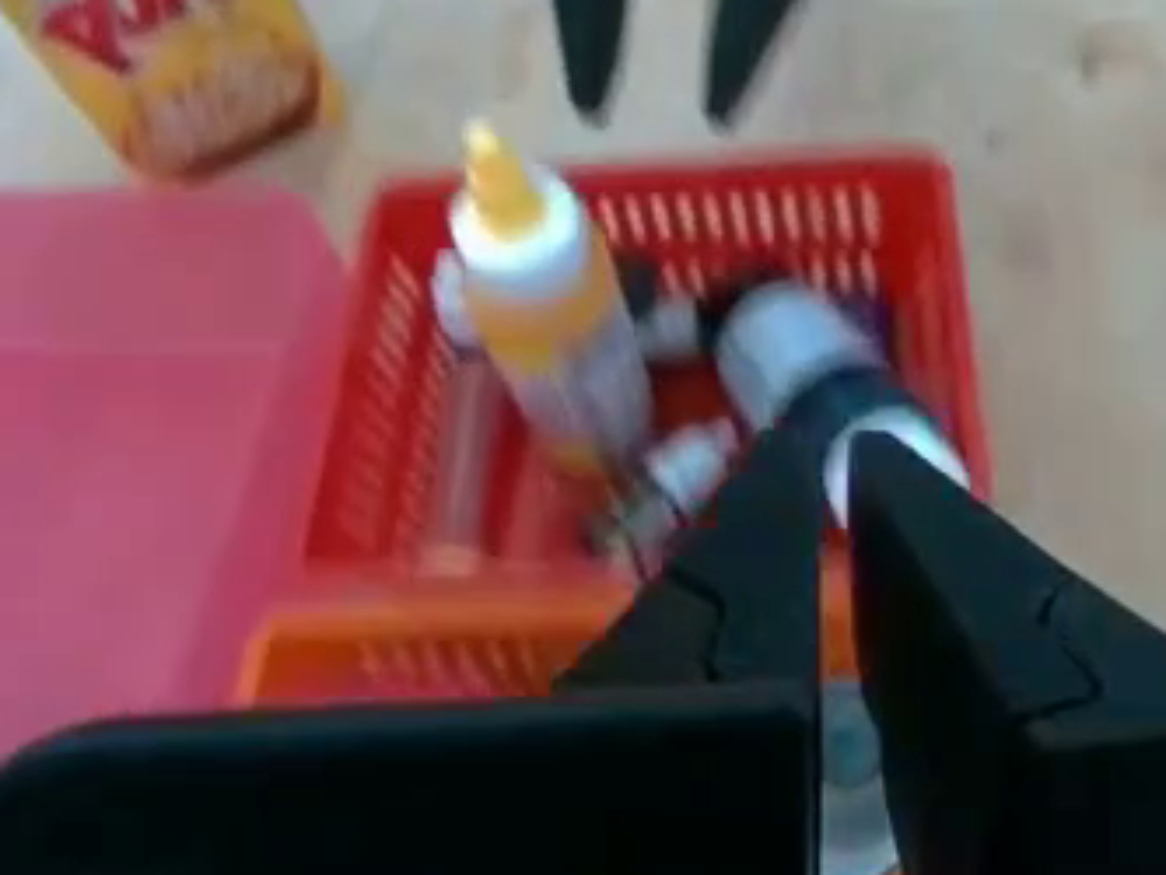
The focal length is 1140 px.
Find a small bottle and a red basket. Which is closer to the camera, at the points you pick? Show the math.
Small bottle: at (544, 292), depth ≈ 23.7 cm
Red basket: at (845, 215), depth ≈ 30.4 cm
Depths: 23.7 < 30.4
Answer: small bottle
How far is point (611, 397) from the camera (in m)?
0.27
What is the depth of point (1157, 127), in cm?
36.1
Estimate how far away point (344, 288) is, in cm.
28.6
